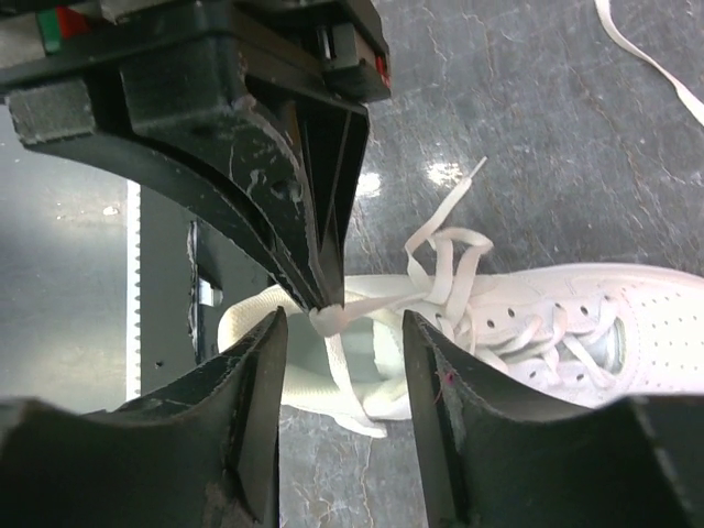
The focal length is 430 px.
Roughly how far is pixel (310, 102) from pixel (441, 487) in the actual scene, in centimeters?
Approximately 9.7 cm

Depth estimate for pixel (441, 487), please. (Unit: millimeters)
Approximately 92 mm

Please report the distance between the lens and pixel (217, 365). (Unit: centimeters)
Approximately 9.8 cm

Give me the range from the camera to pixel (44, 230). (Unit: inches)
Approximately 14.9 in

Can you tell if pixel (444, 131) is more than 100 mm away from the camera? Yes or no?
Yes

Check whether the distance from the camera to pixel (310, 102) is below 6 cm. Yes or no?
No

